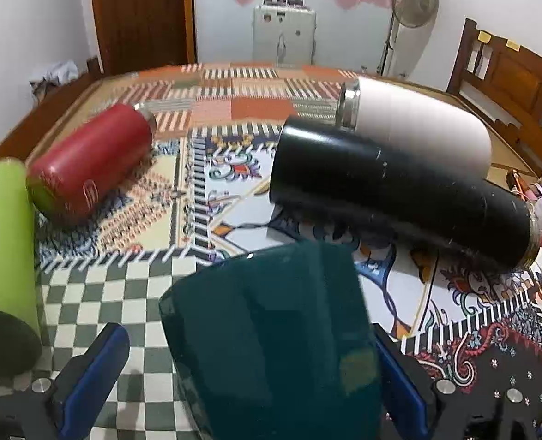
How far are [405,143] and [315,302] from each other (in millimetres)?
170

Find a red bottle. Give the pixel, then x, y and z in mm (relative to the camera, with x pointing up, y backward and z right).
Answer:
[91, 161], at (46, -173, -128)

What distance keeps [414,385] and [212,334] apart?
63 mm

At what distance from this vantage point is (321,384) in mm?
61

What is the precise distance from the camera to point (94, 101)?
84.7 centimetres

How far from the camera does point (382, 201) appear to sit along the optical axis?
0.519 ft

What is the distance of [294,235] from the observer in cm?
18.9

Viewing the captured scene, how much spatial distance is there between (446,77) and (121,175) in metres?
1.921

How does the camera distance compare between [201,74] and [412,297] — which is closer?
[412,297]

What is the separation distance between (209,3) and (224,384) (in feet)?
7.038

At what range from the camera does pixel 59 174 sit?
15.1cm

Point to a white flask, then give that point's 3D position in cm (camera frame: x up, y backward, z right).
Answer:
(418, 124), at (7.3, -18.5, 11.2)

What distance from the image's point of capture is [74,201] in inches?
6.26

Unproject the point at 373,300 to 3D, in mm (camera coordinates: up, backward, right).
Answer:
(-46, -156, 62)

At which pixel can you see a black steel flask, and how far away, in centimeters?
[405, 193], 15.3 centimeters

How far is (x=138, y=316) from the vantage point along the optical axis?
0.138 metres

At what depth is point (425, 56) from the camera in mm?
1523

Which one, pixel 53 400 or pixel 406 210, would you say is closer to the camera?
pixel 53 400

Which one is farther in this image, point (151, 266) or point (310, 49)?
point (310, 49)

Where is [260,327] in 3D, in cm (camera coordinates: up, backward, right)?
(-2.6, -6.6, -0.2)
